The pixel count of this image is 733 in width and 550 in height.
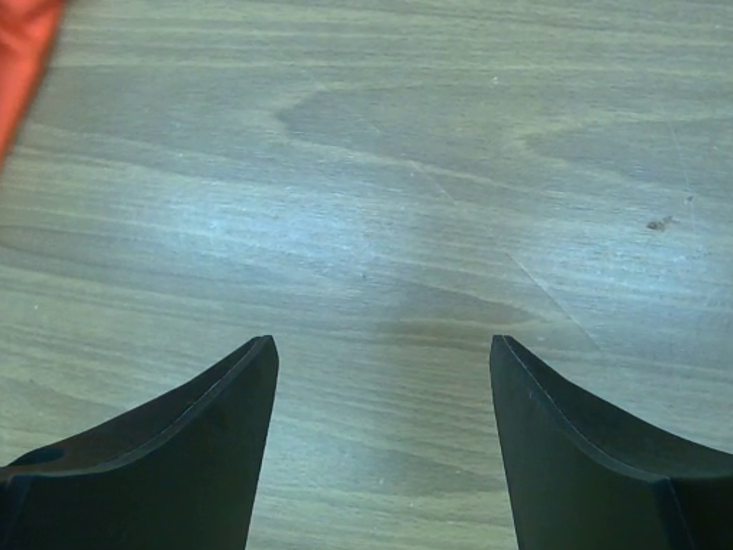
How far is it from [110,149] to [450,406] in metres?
0.192

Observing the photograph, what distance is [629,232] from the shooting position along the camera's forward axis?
222 millimetres

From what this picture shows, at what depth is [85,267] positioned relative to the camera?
0.882 ft

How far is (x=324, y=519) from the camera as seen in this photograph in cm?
24.9

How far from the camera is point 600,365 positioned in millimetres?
225

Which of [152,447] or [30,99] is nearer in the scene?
[152,447]

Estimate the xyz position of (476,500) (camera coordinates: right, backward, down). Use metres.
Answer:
(0.047, -0.236, 0.096)

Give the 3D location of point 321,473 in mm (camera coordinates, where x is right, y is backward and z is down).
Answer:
(-20, -249, 87)

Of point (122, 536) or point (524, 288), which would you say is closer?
point (122, 536)

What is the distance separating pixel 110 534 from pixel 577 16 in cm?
23.9

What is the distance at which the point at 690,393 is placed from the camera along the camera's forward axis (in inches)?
8.61

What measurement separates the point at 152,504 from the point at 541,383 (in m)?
0.069

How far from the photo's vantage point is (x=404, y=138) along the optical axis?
239mm

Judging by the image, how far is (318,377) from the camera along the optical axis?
0.248 metres

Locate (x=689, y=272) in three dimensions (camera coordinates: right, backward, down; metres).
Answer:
(0.131, -0.218, -0.001)

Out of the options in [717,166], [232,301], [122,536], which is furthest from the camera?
[232,301]

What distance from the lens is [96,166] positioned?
267 mm

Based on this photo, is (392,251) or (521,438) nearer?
(521,438)

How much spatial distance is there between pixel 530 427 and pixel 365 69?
185mm

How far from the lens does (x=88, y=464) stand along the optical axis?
0.240 ft

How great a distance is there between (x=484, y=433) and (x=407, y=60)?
0.161 metres

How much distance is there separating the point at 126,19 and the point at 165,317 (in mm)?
137

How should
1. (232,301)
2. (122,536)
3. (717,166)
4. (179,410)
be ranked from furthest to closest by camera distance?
(232,301) → (717,166) → (179,410) → (122,536)
